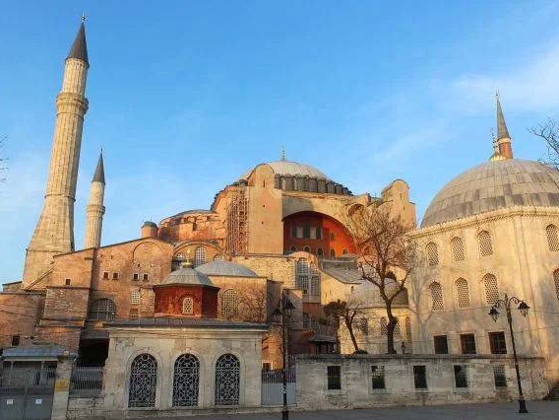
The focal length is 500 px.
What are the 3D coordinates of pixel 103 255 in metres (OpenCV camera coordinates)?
(-12.67, 3.30, 36.19)

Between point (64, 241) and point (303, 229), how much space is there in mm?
22378

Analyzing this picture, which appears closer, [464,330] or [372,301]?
[464,330]

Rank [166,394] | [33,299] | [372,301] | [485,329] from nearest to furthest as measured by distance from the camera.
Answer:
[166,394] < [485,329] < [372,301] < [33,299]

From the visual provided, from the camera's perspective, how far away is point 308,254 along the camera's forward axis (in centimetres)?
4204

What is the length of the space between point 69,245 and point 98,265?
4.31m

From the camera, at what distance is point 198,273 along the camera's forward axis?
23.1 meters

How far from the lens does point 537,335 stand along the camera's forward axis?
71.5 ft

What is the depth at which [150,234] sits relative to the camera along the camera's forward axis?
57.7 metres

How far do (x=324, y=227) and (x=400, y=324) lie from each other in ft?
79.1

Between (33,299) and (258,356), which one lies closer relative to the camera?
(258,356)

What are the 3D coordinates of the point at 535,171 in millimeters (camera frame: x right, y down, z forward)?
(13303, -2015, 25806)

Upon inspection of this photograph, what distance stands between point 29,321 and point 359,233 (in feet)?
95.2

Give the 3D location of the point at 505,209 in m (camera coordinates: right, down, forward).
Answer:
(10.69, -0.02, 23.55)

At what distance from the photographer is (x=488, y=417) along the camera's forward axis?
48.0 feet

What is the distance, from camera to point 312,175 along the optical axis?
2254 inches

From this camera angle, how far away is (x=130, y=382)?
1641cm

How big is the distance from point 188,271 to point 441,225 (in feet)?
42.8

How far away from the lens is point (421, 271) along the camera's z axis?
26535mm

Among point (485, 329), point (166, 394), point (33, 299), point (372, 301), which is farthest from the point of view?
point (33, 299)

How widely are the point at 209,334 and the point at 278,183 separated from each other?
3660 cm

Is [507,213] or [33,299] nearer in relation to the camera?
[507,213]

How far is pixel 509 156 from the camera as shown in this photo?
3469cm
